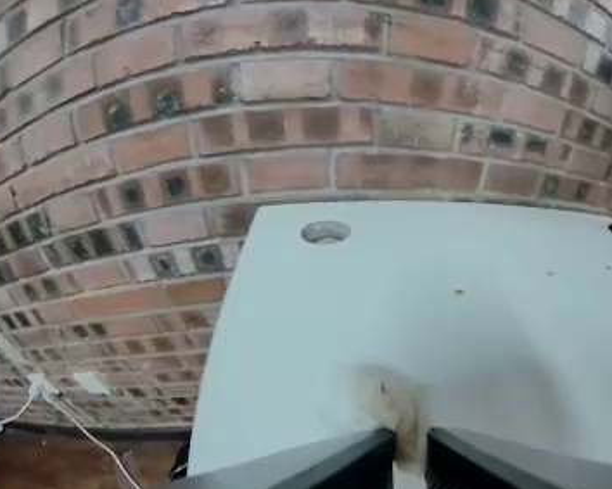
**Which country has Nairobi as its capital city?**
Nairobi is the capital of Kenya.

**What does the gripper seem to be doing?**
It seems to be reaching for or holding a small, pale, crumpled-looking item over the table.

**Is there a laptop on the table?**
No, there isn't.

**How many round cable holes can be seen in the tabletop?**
There is one round hole in view.

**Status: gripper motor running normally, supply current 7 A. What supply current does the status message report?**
7 A

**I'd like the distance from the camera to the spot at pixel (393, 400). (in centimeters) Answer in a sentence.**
From the viewpoint of this photo, the spot at pixel (393, 400) is 9.2 cm away.

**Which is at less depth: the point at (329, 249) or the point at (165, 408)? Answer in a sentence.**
Between the point at (329, 249) and the point at (165, 408), the one more in the foreground is the point at (329, 249).

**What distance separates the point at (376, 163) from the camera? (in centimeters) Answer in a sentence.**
Along the camera's viewing axis, the point at (376, 163) is 37.3 cm out.

